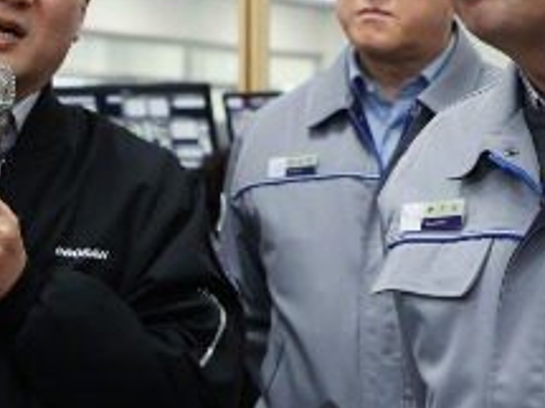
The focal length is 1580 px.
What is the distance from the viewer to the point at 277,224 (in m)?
2.48

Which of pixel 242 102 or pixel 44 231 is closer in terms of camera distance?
pixel 44 231

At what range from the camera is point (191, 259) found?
1723 mm

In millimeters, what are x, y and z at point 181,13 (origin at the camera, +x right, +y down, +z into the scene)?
(-369, -768, 6387)

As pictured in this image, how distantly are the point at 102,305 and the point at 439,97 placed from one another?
1025mm

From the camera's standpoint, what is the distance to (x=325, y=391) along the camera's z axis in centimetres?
236

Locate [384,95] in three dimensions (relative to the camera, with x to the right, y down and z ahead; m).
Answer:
(0.18, -0.18, 2.57)

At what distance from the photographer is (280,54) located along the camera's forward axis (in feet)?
20.5

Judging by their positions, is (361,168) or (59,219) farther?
(361,168)

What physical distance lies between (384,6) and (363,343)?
54 centimetres

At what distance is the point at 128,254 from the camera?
1708 mm

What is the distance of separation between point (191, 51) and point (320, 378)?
4.18 m

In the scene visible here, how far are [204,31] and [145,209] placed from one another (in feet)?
15.4

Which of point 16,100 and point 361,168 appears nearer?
point 16,100

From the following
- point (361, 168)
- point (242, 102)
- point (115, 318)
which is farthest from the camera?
point (242, 102)

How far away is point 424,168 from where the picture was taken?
164cm

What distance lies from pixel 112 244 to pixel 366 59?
3.13 ft

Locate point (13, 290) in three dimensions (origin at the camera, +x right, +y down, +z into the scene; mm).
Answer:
(-250, 83, 1554)

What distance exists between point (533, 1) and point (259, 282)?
1.18 meters

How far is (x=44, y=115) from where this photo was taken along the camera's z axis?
68.2 inches

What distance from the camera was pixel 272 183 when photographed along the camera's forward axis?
2.52 m

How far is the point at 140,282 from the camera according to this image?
171 centimetres

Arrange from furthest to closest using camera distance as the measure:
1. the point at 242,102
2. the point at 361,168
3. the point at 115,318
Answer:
the point at 242,102, the point at 361,168, the point at 115,318
